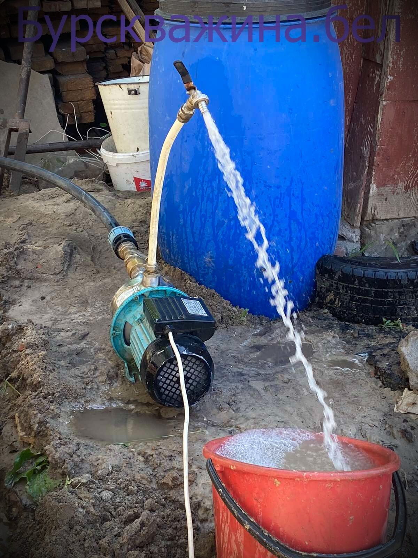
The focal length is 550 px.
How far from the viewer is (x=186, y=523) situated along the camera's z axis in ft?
4.81

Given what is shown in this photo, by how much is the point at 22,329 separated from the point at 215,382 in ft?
2.65

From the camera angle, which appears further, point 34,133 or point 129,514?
point 34,133

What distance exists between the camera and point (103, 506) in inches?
58.4

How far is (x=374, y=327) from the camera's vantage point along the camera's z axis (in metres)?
2.36

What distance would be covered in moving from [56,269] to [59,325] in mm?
477

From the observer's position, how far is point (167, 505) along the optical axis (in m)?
1.50

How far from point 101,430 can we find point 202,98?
3.56ft

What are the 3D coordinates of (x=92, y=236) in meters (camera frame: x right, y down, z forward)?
(-0.63, -0.23, 2.99)

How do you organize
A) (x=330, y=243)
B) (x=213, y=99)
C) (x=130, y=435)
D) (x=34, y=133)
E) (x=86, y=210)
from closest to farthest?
(x=130, y=435), (x=213, y=99), (x=330, y=243), (x=86, y=210), (x=34, y=133)

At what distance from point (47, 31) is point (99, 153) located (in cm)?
107

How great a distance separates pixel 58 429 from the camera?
174cm

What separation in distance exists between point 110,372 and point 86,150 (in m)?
2.82

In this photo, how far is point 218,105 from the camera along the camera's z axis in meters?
2.15

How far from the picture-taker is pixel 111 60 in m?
4.81

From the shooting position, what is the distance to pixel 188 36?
7.09 ft

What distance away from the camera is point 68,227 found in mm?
3041

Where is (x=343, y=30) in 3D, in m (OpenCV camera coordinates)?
(0.66, -1.21, 2.70)

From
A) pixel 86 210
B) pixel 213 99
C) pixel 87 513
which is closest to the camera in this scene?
pixel 87 513

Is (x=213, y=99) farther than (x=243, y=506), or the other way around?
(x=213, y=99)

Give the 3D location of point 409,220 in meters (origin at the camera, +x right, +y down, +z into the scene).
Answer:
(1.05, -0.31, 2.91)

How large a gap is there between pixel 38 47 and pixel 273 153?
3106 millimetres

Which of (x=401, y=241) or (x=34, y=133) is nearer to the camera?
(x=401, y=241)
